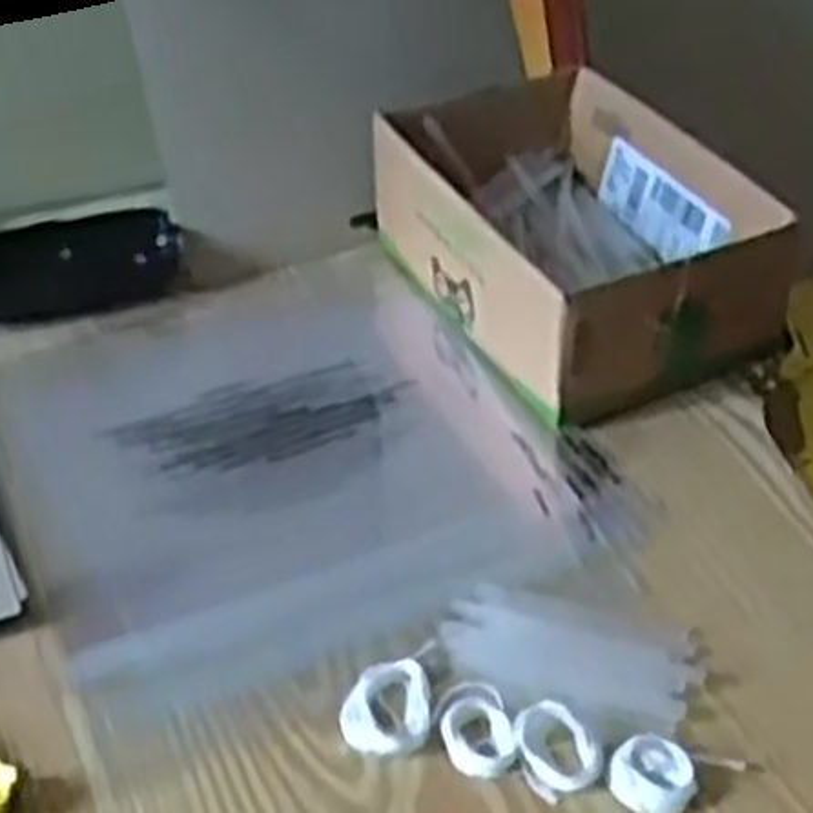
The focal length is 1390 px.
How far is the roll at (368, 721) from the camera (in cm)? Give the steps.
Endpoints: (385, 662), (385, 755)
Real span ≈ 3.1 cm
Span in the image = 755 - 662 = 93 px
Distance = focal length × real span / span in the image = 1390 × 3.1 / 93 = 46.3 cm
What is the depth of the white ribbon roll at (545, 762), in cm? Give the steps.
Endpoints: (536, 702), (579, 791)
Real span ≈ 3.2 cm
Span in the image = √((579 - 536)² + (791 - 702)²) = 99 px
Distance = focal length × real span / span in the image = 1390 × 3.2 / 99 = 44.9 cm
